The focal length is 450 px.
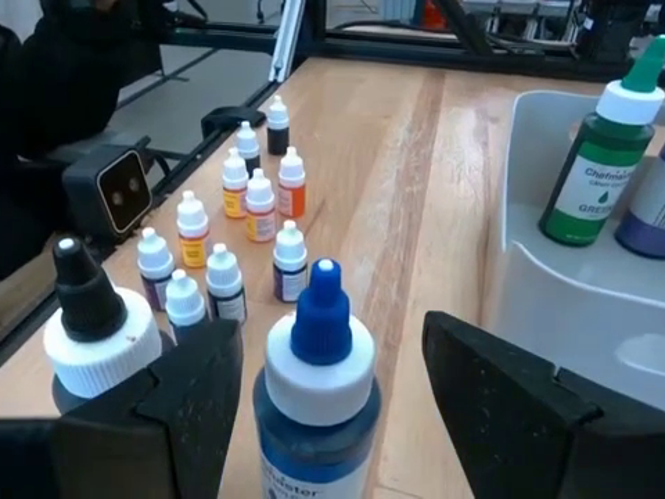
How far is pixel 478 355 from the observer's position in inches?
3.29

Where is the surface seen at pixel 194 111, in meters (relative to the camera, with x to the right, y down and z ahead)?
(-0.781, -0.779, 2.471)

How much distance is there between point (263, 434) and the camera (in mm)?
115

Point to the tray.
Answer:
(541,264)

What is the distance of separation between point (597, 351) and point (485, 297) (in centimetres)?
9.8

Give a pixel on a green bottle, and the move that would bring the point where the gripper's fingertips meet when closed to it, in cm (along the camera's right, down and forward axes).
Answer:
[603,153], offset (14.8, -7.2, 15.0)

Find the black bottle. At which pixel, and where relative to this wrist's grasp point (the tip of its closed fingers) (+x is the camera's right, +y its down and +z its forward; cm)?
(94, 333), offset (-5.8, 0.1, -0.6)

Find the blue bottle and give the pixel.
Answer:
(315, 381)

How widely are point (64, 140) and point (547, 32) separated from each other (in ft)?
6.398

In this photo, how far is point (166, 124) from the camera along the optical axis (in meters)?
2.356

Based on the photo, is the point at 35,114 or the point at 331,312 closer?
the point at 331,312

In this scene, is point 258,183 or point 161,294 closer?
point 161,294

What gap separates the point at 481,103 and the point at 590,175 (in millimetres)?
258

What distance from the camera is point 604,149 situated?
0.848 feet

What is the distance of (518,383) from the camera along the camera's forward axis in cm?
7.2

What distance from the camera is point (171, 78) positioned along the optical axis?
115.10 inches

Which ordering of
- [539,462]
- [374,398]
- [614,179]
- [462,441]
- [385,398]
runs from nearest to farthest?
[539,462], [462,441], [374,398], [385,398], [614,179]

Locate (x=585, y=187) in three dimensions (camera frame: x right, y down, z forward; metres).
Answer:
(0.146, -0.036, 0.274)

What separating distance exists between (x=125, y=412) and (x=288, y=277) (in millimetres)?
182

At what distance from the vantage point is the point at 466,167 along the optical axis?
38.6cm

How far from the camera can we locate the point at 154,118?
7.893 ft
